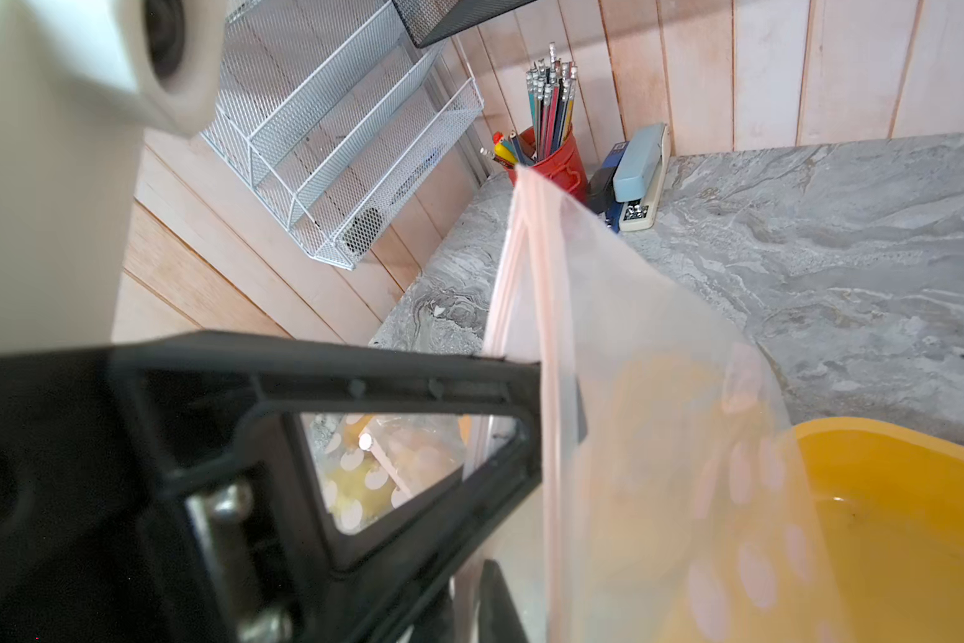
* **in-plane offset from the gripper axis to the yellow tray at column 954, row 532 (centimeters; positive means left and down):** (-28.4, 11.0)
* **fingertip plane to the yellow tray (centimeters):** 11.4
